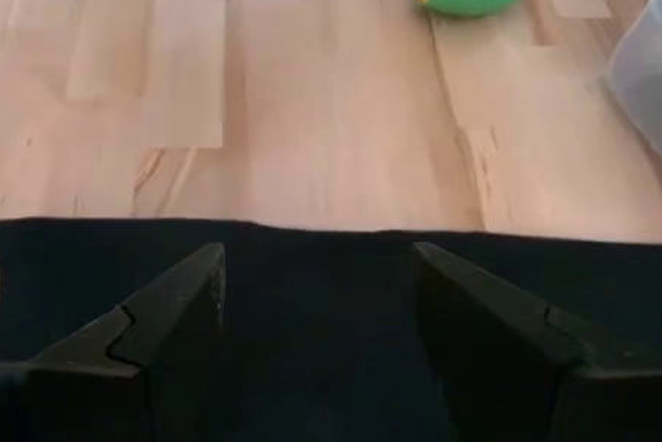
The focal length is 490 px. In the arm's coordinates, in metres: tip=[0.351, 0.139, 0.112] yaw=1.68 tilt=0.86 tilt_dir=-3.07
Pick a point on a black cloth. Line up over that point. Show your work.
Black cloth: at (297, 297)
Going straight down, the gripper lands at: (294, 348)
Error right in the image: about 0.001 m
Error up in the image: about 0.022 m
Image right, in the arm's axes = (cos(yaw), sin(yaw)) = (cos(1.68), sin(1.68)) = (-0.109, 0.994)
Image up, in the arm's axes = (-sin(yaw), cos(yaw)) = (-0.994, -0.109)
Move = error right * image right + error up * image up = 0.001 * (-0.109, 0.994) + 0.022 * (-0.994, -0.109) = (-0.022, -0.001) m
Goal = tip + move = (0.351, 0.139) + (-0.022, -0.001) = (0.329, 0.138) m
Distance to move = sqrt((-0.022)^2 + (-0.001)^2) = 0.022 m
Lined up already (within 0.02 m)? 0.022 >= 0.02, so no
